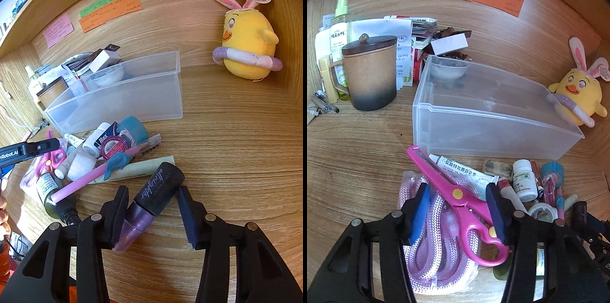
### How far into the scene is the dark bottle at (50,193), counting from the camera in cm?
about 12.0 centimeters

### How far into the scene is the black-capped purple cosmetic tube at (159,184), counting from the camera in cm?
about 10.9 centimeters

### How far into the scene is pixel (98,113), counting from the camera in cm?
about 21.6 centimeters

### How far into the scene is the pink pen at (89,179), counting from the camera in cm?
about 13.4 centimeters

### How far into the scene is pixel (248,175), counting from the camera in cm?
about 11.8 centimeters

